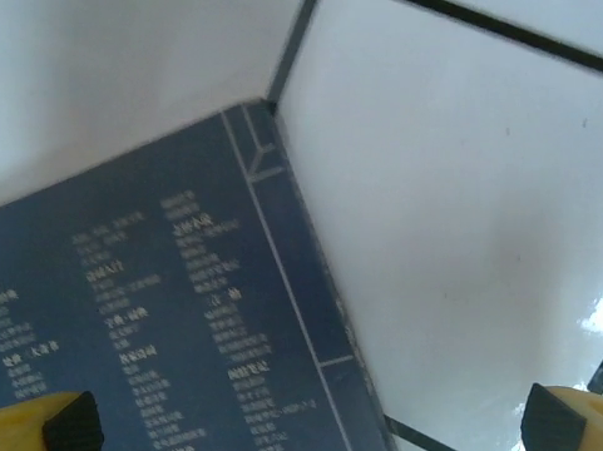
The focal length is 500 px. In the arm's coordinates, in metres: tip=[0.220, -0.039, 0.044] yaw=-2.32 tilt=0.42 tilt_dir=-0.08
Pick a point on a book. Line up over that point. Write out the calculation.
Book: at (158, 283)
Going straight down, the gripper lands at: (343, 354)
Offset right in the picture ≈ -0.047 m
Offset up in the picture ≈ 0.017 m
Picture right, in the arm's axes = (cos(yaw), sin(yaw)) = (cos(-2.32), sin(-2.32)) = (-0.681, -0.732)
Picture up, in the arm's axes = (-sin(yaw), cos(yaw)) = (0.732, -0.681)
Move = offset right · picture right + offset up · picture up = -0.047 · (-0.681, -0.732) + 0.017 · (0.732, -0.681) = (0.044, 0.023) m
New position = tip + move = (0.220, -0.039) + (0.044, 0.023) = (0.264, -0.016) m
Distance to move = √(0.044² + 0.023²) = 0.050 m
Lined up to begin with (within 0.02 m)? 0.050 ≥ 0.02, so no
